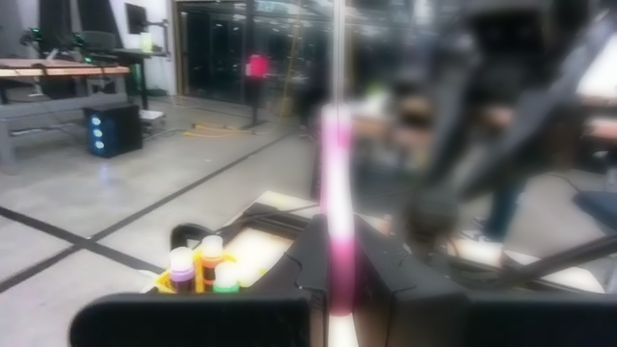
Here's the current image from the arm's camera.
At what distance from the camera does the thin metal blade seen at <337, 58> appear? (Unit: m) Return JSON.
{"answer_m": 0.10}
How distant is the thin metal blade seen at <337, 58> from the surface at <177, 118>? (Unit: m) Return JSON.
{"answer_m": 5.22}
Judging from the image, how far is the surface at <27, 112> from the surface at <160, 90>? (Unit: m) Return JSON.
{"answer_m": 2.80}
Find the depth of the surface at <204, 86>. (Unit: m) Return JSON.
{"answer_m": 5.66}
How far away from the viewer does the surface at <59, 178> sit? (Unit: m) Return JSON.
{"answer_m": 2.62}
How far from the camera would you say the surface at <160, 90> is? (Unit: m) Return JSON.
{"answer_m": 5.38}
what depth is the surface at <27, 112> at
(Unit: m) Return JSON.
{"answer_m": 2.74}
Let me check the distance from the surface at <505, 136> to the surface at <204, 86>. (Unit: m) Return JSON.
{"answer_m": 6.06}
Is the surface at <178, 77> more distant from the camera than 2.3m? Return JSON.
{"answer": true}
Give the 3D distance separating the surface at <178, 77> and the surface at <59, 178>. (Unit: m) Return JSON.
{"answer_m": 3.46}
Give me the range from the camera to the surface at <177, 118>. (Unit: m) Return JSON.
{"answer_m": 4.82}
